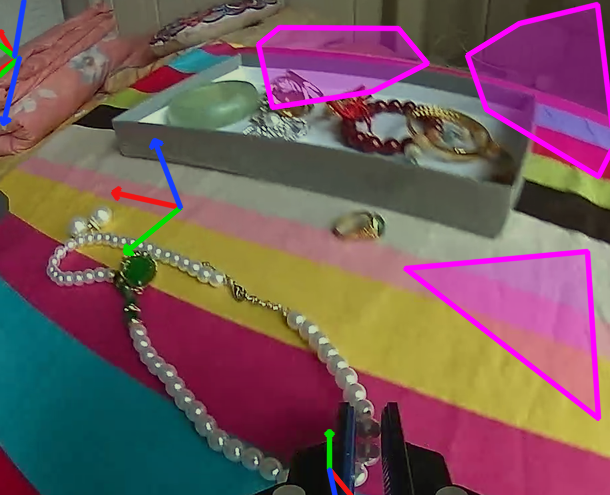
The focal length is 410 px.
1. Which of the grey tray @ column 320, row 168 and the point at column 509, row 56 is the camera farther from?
Between the point at column 509, row 56 and the grey tray @ column 320, row 168, the one that lies farther from the camera is the point at column 509, row 56.
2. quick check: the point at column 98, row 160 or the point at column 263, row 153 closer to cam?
For the point at column 98, row 160 versus the point at column 263, row 153, closer to the camera is the point at column 263, row 153.
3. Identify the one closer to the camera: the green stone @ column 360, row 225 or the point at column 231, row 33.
Of the green stone @ column 360, row 225 and the point at column 231, row 33, the lower depth value goes to the green stone @ column 360, row 225.
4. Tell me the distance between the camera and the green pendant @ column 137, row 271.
The depth at the green pendant @ column 137, row 271 is 19.6 cm.
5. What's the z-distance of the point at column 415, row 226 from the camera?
The camera sees the point at column 415, row 226 at a depth of 20.7 cm.
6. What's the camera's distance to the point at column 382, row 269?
The range from the camera to the point at column 382, row 269 is 18.6 cm.
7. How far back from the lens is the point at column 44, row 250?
Looking through the camera, the point at column 44, row 250 is about 23.4 cm away.
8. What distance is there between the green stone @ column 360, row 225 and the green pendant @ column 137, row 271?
The distance from the green stone @ column 360, row 225 to the green pendant @ column 137, row 271 is 11.6 cm.
